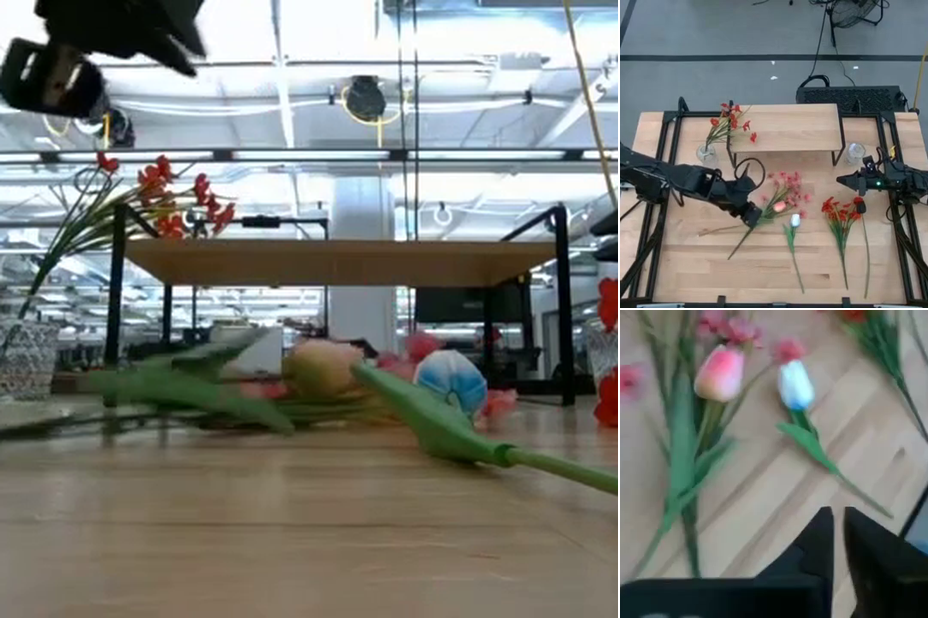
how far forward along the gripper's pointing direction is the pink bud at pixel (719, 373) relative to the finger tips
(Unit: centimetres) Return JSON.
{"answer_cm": 13.5}
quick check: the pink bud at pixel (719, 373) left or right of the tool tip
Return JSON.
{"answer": "left"}
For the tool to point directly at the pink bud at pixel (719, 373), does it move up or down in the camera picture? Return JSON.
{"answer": "up"}
